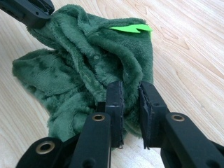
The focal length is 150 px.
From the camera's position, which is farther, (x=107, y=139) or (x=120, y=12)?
(x=120, y=12)

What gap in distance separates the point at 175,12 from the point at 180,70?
132 mm

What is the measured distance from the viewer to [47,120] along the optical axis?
0.176 metres

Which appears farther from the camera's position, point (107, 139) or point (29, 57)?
point (29, 57)

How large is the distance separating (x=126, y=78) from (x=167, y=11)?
0.237 m

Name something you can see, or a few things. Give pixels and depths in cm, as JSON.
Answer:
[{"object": "cloth", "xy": [84, 59], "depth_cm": 13.4}]

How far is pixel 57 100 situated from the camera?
0.169 meters

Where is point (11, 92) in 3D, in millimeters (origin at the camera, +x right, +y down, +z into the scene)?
(-124, 10, 190)

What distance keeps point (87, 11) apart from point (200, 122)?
0.809ft

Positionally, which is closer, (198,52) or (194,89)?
(194,89)

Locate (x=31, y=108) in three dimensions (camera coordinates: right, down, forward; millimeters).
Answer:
(-95, 28, 182)

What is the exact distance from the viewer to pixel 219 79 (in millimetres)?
213

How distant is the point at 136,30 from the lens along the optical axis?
0.119 meters

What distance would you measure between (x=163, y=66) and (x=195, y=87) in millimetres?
52

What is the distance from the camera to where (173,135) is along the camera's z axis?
6.0cm

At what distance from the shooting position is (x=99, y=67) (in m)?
0.124

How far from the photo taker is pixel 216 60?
22.9 centimetres

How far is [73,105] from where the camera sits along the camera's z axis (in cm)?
15.9
